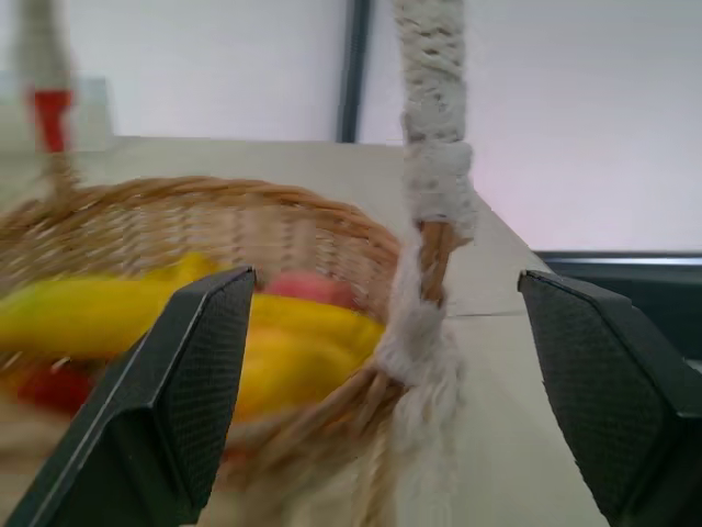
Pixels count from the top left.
As for point x=263, y=247 and point x=538, y=301, the farther away is point x=263, y=247.
Of the pair point x=343, y=133 and point x=114, y=253, the one farther out is point x=343, y=133.
Seen from the camera, point x=625, y=500 lies at a depth of 2.6 inches.
The vector from point x=538, y=301 to point x=114, y=253 has a length of 9.7 inches.
Point x=205, y=470 sits 2.8 inches from the camera.
Point x=649, y=434 sits 2.4 inches from the camera.
